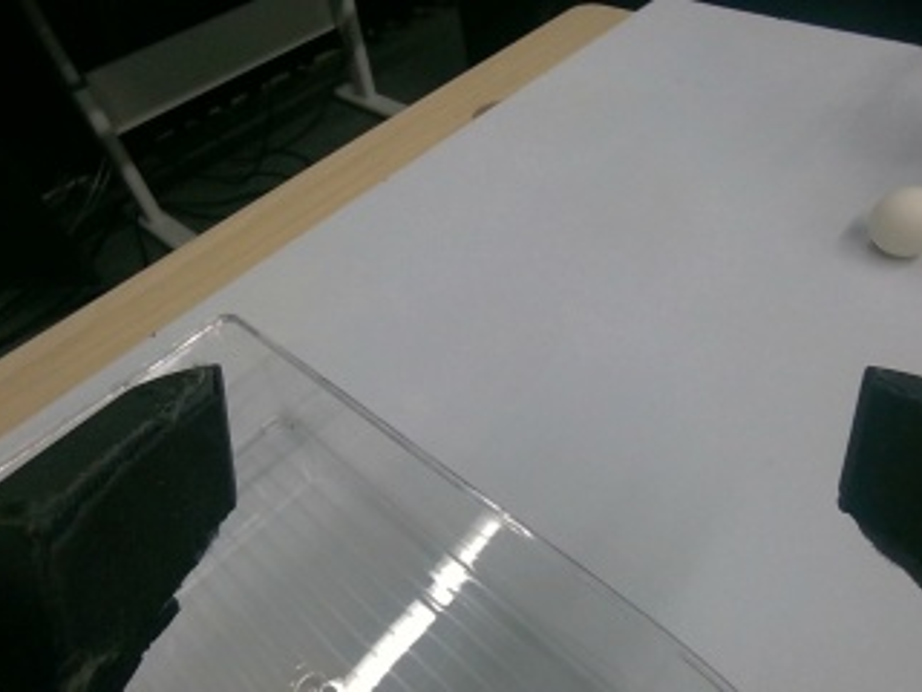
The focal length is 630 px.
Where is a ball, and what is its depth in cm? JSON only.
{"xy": [911, 220], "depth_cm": 34.7}
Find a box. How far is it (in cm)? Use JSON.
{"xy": [419, 575], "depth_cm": 27.9}
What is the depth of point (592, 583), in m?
0.271
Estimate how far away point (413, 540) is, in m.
0.292
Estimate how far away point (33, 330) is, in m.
1.481
